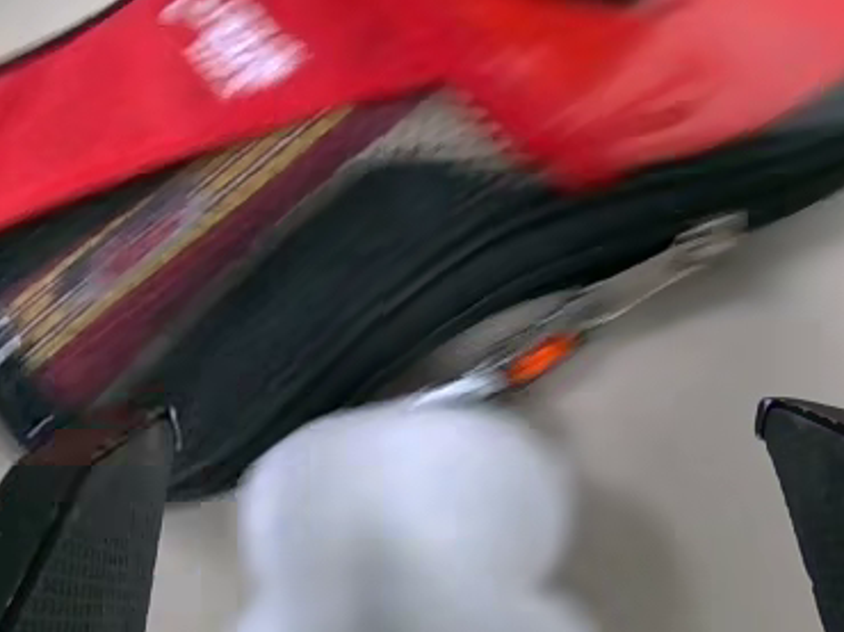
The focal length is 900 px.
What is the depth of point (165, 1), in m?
0.203
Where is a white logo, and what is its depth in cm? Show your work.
Location: (238, 49)
Opposite edges: (197, 71), (261, 7)
Apparent size = sqrt((261 - 197)**2 + (71 - 7)**2) = 91 px
True size ~ 2.0 cm
Depth = focal length * true size / apparent size = 900 * 2.0 / 91 = 19.8 cm
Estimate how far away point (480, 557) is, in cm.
14.0
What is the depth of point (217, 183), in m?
0.184
